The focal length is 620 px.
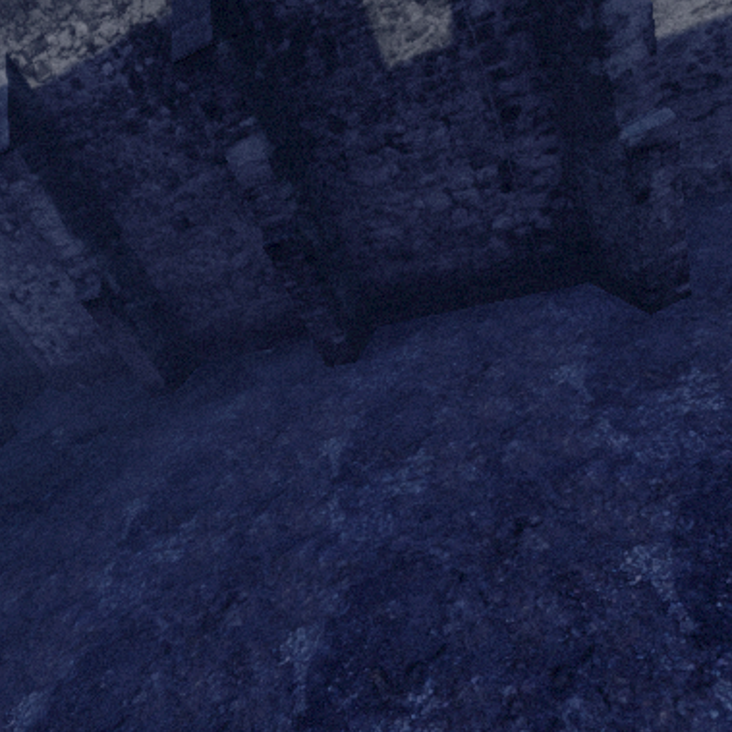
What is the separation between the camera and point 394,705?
15.6 feet

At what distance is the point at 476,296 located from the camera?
10619 millimetres

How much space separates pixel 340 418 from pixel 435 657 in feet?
15.4

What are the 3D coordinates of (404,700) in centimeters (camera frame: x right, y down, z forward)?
(33, 279, 477)

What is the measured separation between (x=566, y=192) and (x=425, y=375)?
3.30 metres

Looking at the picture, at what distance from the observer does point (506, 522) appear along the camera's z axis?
6065 millimetres

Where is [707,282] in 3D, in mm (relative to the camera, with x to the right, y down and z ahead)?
(4688, -1087, 8445)

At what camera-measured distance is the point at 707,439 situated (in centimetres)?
596

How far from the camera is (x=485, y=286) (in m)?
10.5

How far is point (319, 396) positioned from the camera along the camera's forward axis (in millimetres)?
10128

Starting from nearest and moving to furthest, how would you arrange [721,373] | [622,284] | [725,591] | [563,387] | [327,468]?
[725,591] < [721,373] < [563,387] < [327,468] < [622,284]

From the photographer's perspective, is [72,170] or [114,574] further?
[72,170]

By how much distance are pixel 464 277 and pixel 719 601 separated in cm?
696

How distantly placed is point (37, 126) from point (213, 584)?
8.49 m

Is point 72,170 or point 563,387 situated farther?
point 72,170

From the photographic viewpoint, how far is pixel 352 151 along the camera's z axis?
1005cm

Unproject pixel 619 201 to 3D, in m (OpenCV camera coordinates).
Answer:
(3.22, -2.01, 8.05)

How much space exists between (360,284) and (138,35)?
480 cm

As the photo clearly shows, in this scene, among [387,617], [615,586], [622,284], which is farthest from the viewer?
[622,284]

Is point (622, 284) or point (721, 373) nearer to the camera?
point (721, 373)

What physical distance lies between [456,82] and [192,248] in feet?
18.4

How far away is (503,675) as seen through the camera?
4.61 meters

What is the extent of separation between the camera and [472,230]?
10.0 metres
